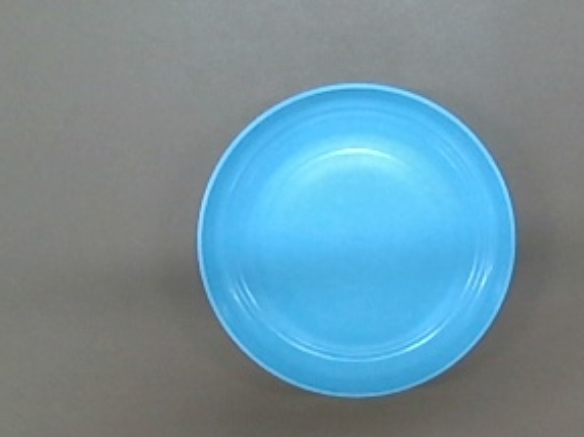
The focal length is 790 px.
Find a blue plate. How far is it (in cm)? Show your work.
Location: (357, 238)
Opposite edges: (196, 240), (515, 240)
Size in the image = 515 − 196 = 319 px
Physical size ≈ 19.9 cm
Distance from the camera = focal length × physical size ÷ size in the image = 790 × 19.9 ÷ 319 = 49.3 cm
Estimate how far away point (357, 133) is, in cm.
48.8
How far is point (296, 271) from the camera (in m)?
0.51
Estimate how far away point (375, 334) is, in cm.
51.9
